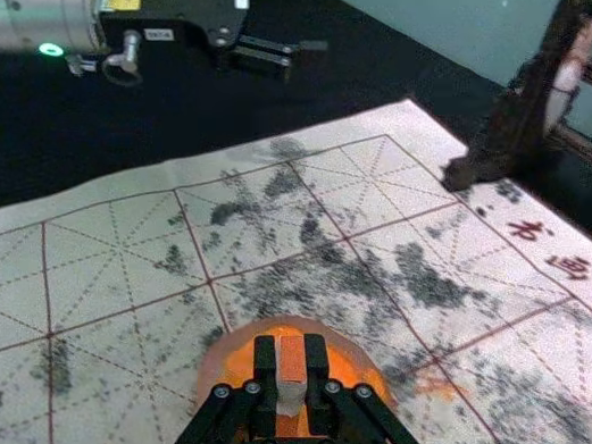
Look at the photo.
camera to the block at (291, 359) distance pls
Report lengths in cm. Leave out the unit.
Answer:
15.6
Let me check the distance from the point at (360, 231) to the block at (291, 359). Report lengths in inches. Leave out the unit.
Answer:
6.9
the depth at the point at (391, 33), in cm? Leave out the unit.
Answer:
58.2
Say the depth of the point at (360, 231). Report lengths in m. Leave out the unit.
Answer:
0.320
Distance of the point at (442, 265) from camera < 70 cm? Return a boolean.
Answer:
true
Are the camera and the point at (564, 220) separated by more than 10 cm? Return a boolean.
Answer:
true
